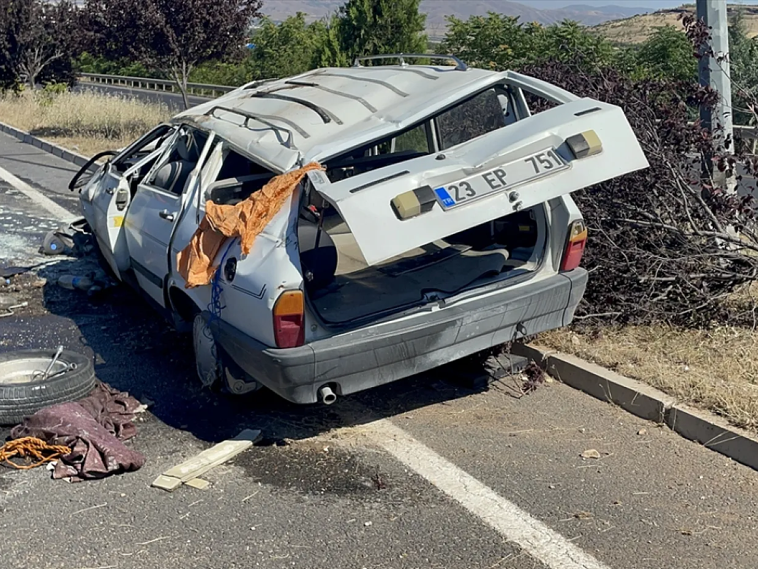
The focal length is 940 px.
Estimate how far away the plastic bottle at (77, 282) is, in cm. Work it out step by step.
Edge pixels: (57, 280), (92, 284)
Physical span ≈ 29.4 cm
Apparent span = √((92 - 57)² + (284 - 280)²) = 35 px
Depth = focal length · physical span / apparent span = 940 · 29.4 / 35 = 789.6 cm
